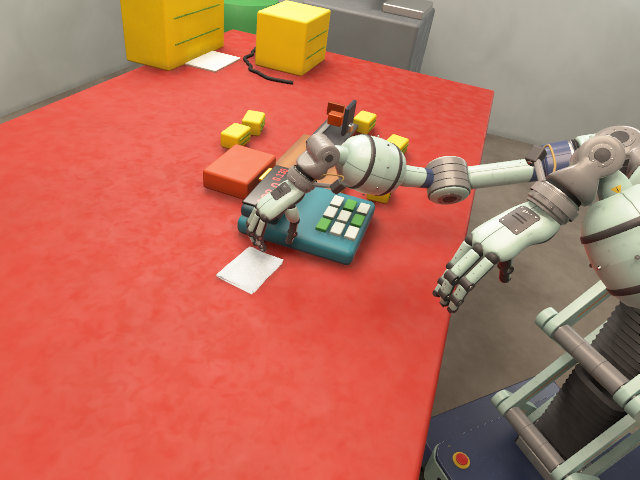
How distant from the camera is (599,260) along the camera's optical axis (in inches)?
22.95

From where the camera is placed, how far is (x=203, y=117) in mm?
1604

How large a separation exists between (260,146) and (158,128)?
32.3cm

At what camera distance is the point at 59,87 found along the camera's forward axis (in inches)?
132.06

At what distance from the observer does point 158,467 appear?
677 mm

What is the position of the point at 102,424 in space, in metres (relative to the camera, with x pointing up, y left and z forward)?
(-0.273, 0.322, 0.717)

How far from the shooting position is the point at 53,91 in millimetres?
3316

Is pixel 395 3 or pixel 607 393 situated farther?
pixel 395 3

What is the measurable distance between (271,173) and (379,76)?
1.190 metres

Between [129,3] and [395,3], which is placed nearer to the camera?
[129,3]

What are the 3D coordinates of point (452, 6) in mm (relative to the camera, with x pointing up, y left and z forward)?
(1637, -929, 3391)

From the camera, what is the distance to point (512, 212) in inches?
24.57

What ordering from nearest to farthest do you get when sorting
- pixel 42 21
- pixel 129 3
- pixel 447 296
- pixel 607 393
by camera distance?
pixel 447 296 < pixel 607 393 < pixel 129 3 < pixel 42 21

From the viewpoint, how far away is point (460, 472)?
1.315 m

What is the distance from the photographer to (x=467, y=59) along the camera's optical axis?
354.2 cm

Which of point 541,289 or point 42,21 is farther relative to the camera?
point 42,21

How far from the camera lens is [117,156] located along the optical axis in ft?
4.381

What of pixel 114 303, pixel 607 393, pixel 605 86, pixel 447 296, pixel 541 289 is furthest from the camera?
pixel 605 86

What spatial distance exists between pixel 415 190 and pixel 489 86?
260.6cm

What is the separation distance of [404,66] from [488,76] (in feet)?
3.566

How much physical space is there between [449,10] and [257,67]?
1994 mm

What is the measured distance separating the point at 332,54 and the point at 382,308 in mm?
1720

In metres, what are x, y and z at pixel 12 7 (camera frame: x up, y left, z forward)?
(1.371, 1.814, 2.854)
